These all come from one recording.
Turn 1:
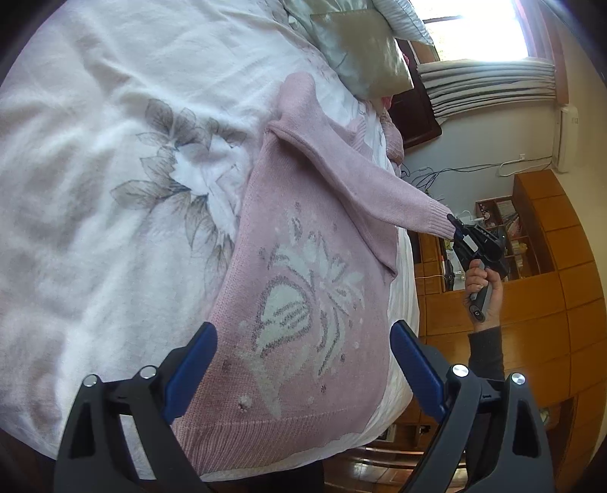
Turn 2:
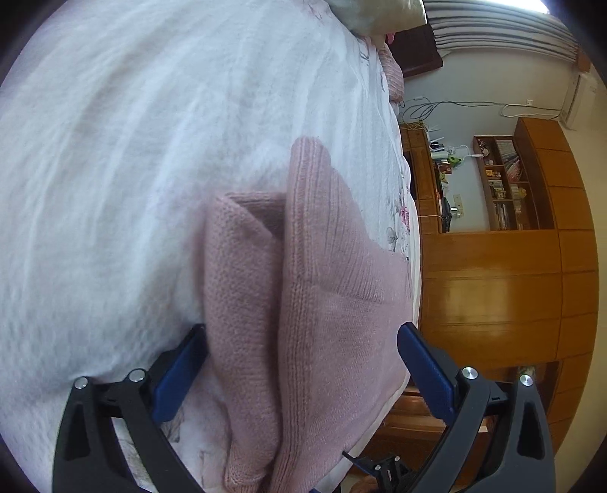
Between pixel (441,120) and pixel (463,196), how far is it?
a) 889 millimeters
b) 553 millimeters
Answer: a
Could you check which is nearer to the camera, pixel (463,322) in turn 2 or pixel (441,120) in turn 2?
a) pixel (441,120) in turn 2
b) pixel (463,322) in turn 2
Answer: b
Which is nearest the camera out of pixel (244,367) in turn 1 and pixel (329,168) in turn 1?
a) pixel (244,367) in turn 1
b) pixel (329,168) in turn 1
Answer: a
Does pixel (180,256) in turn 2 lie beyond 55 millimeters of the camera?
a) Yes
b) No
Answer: a
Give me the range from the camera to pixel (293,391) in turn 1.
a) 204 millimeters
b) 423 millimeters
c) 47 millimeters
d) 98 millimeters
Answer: a
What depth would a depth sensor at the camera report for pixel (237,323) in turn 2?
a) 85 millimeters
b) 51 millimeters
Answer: a
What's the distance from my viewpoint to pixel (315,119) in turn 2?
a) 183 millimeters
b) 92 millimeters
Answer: a
